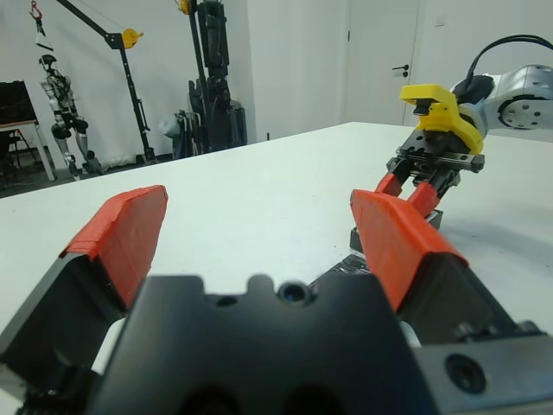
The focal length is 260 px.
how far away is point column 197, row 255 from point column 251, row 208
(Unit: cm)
12.4 centimetres.
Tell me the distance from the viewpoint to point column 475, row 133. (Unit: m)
0.267 metres.
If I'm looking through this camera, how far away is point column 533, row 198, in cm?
38.0 centimetres.
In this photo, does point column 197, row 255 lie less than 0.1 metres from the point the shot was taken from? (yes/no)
No.
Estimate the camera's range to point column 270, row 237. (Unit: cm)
31.1 centimetres.
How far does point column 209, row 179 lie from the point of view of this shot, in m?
0.502 metres.
